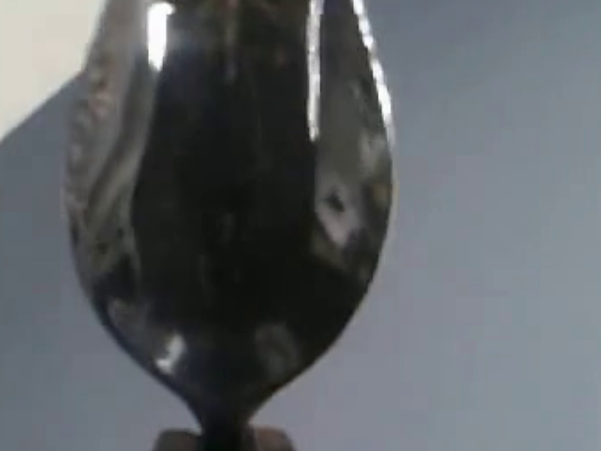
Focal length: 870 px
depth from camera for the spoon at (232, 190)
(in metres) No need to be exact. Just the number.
0.10

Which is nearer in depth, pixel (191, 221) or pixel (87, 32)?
pixel (191, 221)

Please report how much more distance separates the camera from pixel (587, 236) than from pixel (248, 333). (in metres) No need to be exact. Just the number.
0.51

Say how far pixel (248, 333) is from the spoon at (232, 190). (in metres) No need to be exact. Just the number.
0.02

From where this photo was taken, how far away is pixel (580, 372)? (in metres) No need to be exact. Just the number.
0.59

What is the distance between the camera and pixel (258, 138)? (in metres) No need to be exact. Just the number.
0.10

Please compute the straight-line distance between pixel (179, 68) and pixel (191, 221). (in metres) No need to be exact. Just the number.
0.02

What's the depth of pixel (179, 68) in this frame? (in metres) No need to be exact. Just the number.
0.10

